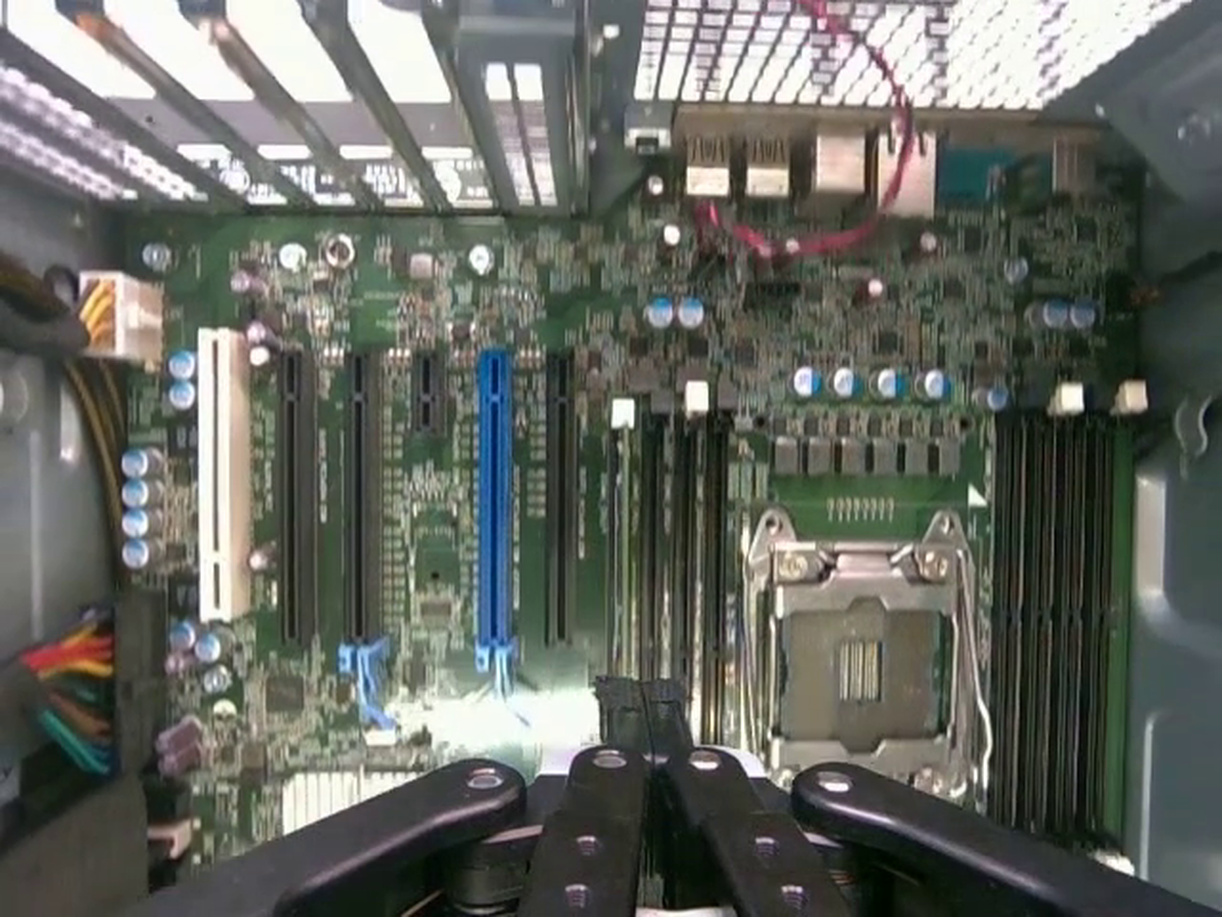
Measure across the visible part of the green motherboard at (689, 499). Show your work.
Actual span ~ 29.6 cm
Edge pixels: (164, 534), (1092, 473)
Span in the image = sqrt((1092 - 164)**2 + (534 - 473)**2) = 930 px
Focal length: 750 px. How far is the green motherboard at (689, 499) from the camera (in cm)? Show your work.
Depth = focal length * actual span / span in the image = 750 * 29.6 / 930 = 23.9 cm
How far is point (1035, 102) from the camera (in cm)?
19.8
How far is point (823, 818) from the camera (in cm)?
9.5
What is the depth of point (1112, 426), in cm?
23.3
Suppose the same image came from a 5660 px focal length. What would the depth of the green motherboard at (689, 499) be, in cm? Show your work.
Depth = focal length * actual span / span in the image = 5660 * 29.6 / 930 = 180.1 cm
